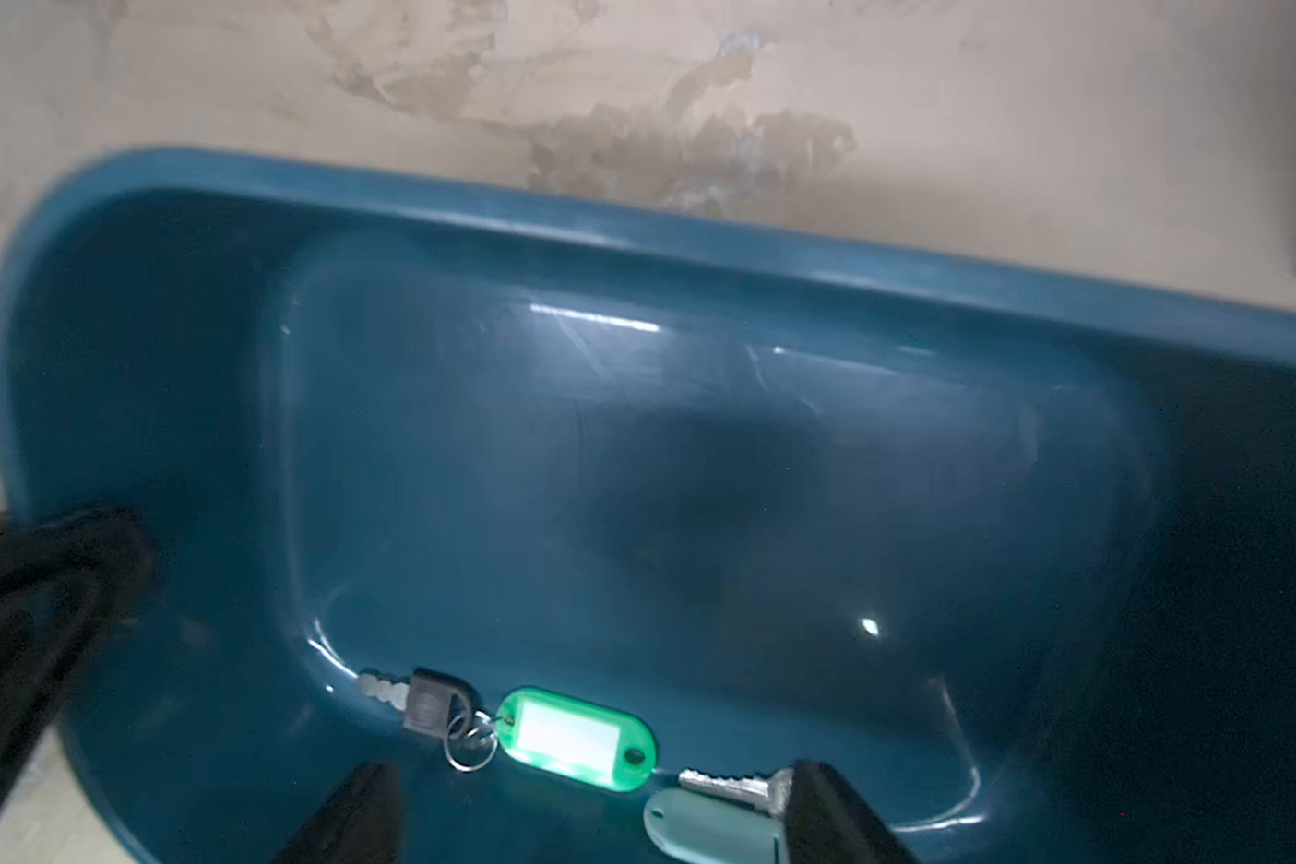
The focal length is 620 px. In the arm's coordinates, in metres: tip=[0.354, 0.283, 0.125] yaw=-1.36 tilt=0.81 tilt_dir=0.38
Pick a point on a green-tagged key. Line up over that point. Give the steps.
Green-tagged key: pixel (588, 742)
Spot straight below the gripper: (650, 748)
Offset right in the image ~ -0.018 m
Offset up in the image ~ 0.001 m
Image right, in the arm's axes = (cos(yaw), sin(yaw)) = (cos(-1.36), sin(-1.36)) = (0.209, -0.978)
Image up, in the arm's axes = (-sin(yaw), cos(yaw)) = (0.978, 0.209)
Move = offset right * image right + offset up * image up = -0.018 * (0.209, -0.978) + 0.001 * (0.978, 0.209) = (-0.003, 0.018) m
Target = tip + move = (0.354, 0.283) + (-0.003, 0.018) = (0.351, 0.301) m
Distance to move = sqrt((-0.003)**2 + 0.018**2) = 0.018 m
Lined up to begin with (within 0.02 m)? 0.018 < 0.02, so yes
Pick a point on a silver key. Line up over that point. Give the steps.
Silver key: pixel (760, 792)
Spot straight below the gripper: (650, 748)
Offset right in the image ~ 0.030 m
Offset up in the image ~ -0.011 m
Image right, in the arm's axes = (cos(yaw), sin(yaw)) = (cos(-1.36), sin(-1.36)) = (0.209, -0.978)
Image up, in the arm's axes = (-sin(yaw), cos(yaw)) = (0.978, 0.209)
Move = offset right * image right + offset up * image up = 0.030 * (0.209, -0.978) + (-0.011) * (0.978, 0.209) = (-0.004, -0.032) m
Target = tip + move = (0.354, 0.283) + (-0.004, -0.032) = (0.350, 0.251) m
Distance to move = sqrt((-0.004)**2 + (-0.032)**2) = 0.032 m
Lined up to begin with (within 0.02 m)? 0.032 >= 0.02, so no
